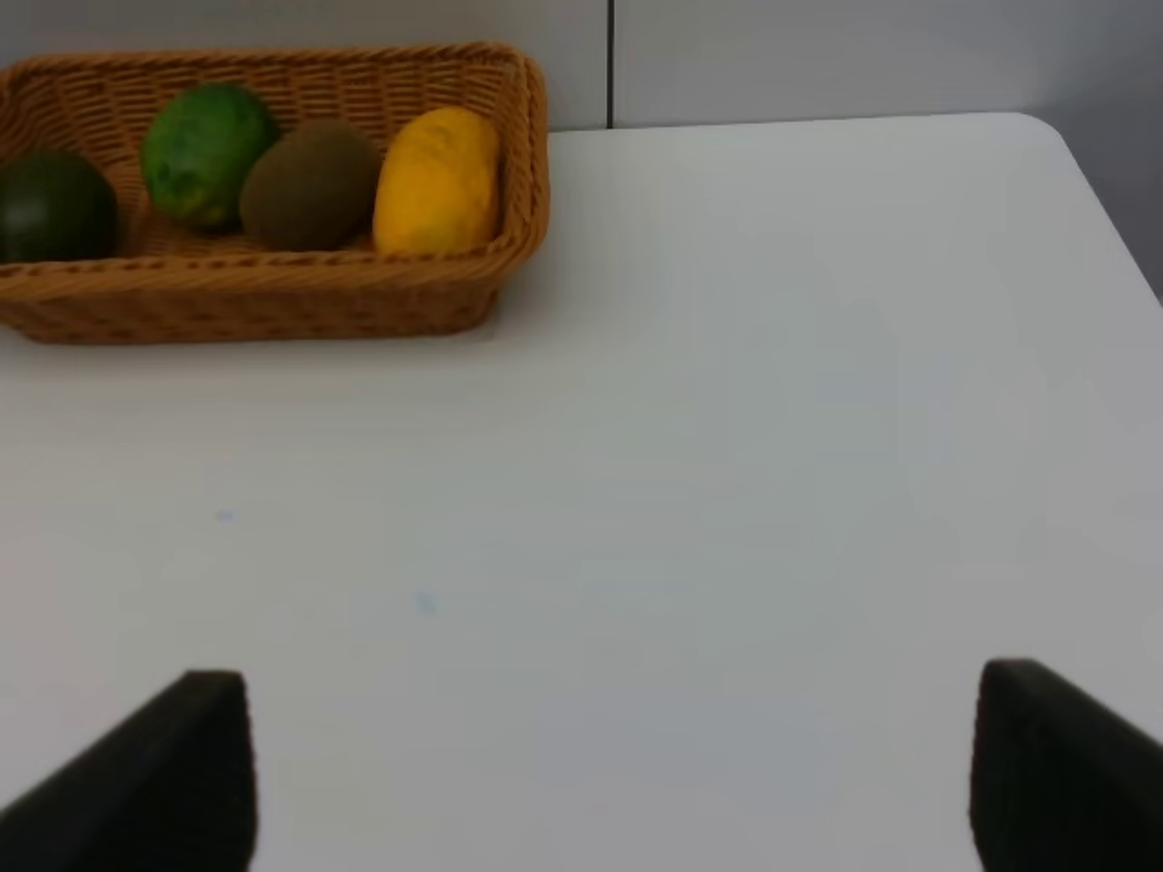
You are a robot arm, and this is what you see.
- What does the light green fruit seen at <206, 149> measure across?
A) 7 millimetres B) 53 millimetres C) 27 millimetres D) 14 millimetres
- B)
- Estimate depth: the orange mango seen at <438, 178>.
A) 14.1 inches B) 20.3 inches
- B)
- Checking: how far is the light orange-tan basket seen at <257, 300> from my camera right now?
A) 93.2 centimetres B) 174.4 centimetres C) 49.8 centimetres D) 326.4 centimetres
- C)
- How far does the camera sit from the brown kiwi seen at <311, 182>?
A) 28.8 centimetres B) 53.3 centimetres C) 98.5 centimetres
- B)
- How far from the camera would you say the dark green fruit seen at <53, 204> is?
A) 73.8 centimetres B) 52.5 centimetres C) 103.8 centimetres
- B)
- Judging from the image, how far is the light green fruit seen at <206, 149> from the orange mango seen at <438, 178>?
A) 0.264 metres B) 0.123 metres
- B)
